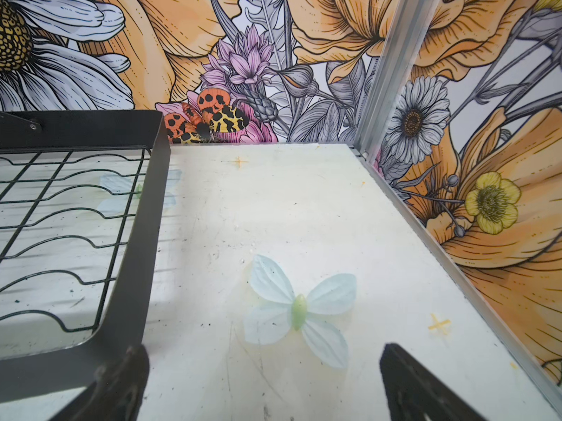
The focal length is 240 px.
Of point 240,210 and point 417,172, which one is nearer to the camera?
point 240,210

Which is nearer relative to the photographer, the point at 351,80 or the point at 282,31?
the point at 282,31

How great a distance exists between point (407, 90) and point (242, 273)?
0.38 meters

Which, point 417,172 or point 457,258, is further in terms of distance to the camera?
point 417,172

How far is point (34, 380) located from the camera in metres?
0.10

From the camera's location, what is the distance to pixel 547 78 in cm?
24.4

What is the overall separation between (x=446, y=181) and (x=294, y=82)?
0.27m

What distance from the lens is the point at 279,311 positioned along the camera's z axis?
0.20 metres

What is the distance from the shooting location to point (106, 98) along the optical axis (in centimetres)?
35.8

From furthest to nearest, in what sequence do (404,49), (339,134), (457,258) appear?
(339,134)
(404,49)
(457,258)

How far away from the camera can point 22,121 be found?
0.26 meters

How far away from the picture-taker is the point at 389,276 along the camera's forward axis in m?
0.24

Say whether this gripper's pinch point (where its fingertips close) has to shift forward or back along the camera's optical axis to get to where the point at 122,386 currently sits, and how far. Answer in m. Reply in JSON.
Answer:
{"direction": "back", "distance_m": 0.023}

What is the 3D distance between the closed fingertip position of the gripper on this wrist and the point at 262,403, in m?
0.09

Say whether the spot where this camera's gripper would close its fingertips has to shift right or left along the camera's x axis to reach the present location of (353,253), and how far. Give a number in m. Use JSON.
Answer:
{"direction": "right", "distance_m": 0.085}

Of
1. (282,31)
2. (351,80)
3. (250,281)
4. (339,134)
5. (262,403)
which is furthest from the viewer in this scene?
(339,134)

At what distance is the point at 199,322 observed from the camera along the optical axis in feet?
0.61

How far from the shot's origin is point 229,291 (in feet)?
0.68

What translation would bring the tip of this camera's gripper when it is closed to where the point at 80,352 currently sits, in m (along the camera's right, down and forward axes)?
(-0.086, 0.006, 0.009)

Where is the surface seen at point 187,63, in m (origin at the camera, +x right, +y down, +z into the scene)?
(-0.142, -0.206, 0.356)

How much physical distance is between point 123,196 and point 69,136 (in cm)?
13.3

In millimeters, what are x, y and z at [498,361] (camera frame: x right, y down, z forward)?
(175, 115, 196)

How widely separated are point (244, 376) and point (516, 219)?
1.018ft

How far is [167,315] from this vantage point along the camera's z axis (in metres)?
0.19

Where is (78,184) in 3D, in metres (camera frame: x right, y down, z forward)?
(-0.229, -0.027, 0.252)

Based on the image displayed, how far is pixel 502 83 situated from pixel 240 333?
0.36 m

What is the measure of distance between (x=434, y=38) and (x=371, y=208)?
0.799ft
